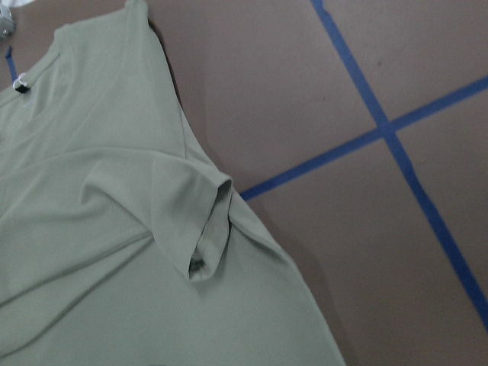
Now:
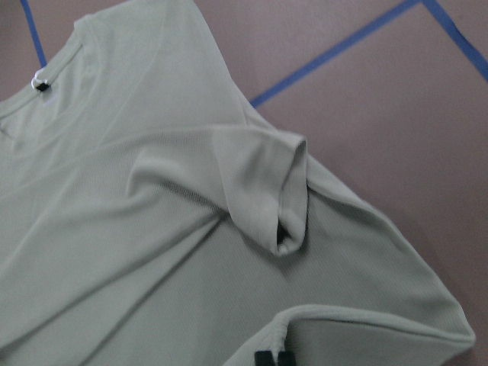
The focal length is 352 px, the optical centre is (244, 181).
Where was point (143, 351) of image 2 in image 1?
out of view
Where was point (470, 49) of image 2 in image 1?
[428, 199]
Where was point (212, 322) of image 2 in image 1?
out of view
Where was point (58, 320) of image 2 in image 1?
out of view
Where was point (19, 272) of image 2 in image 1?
out of view
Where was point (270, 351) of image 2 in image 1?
out of view
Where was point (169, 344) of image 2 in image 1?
out of view
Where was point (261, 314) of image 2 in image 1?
out of view
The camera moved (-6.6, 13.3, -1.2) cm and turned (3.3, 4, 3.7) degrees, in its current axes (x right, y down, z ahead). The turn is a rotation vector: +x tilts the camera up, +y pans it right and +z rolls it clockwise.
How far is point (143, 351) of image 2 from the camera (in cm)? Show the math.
Same point in image 1: out of view, so can't triangulate
Depth ~ 33.7 cm
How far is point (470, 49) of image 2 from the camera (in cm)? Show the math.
Same point in image 1: (428, 199)
Lens distortion: small
Corrected for the turn = (428, 199) rotated by (-3.3, -4, -3.7) degrees = (400, 208)
Parallax in y = 208 - 49 = 159 px
Pixels from centre = 208 - 181 = 27 px
Depth = (focal length * move down - pixels from centre * move ahead) / parallax = (352 * 13.3 - 27 * (-1.2)) / 159 = (4681.6 - (-32.4)) / 159 = 4714 / 159 = 29.6 cm
